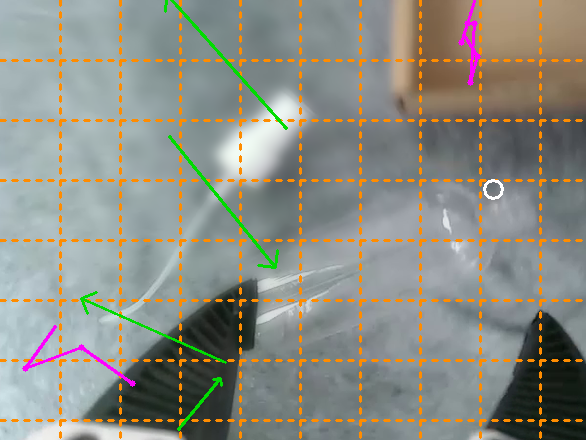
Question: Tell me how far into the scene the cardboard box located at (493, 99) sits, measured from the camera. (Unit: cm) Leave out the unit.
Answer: 17.4

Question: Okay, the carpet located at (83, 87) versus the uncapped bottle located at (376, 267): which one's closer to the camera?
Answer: uncapped bottle

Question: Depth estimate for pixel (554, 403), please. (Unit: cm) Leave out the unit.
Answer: 8.5

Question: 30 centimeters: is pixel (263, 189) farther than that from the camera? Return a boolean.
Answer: false

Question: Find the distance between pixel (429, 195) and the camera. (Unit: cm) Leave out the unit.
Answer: 19.1

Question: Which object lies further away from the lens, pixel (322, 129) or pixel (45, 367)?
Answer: pixel (45, 367)

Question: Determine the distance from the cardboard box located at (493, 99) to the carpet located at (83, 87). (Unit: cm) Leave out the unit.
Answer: 20.4

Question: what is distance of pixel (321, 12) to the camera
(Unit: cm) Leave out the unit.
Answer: 20.2

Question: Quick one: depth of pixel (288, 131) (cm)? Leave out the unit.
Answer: 20.0

